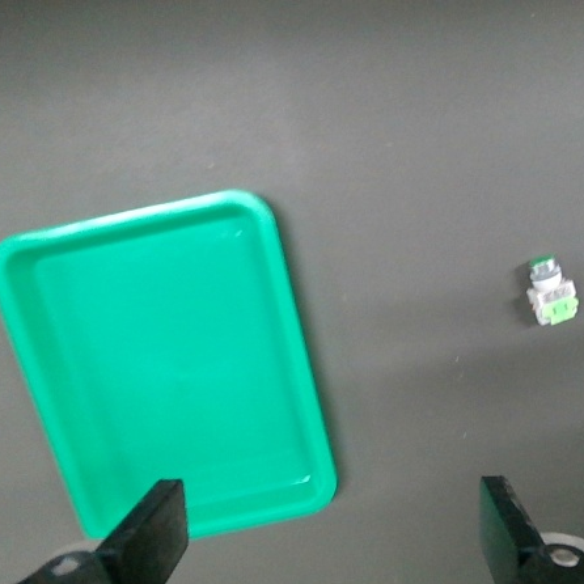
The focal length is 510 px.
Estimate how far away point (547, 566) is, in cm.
10.2
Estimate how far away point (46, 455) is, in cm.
52.5
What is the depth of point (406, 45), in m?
0.455
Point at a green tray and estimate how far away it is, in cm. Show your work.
Pixel: (151, 320)
Endpoints: (122, 212), (200, 534)
Size in pixels = sqrt((200 - 122)^2 + (534 - 212)^2) = 331 px
Real size ≈ 33.2 cm
Distance from the camera = focal length * real size / size in pixels = 510 * 33.2 / 331 = 51.2 cm
